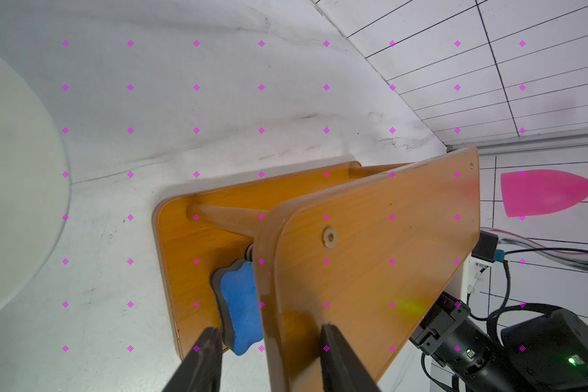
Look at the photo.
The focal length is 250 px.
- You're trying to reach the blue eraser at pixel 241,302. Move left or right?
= left
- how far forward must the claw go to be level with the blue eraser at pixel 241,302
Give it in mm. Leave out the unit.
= 84
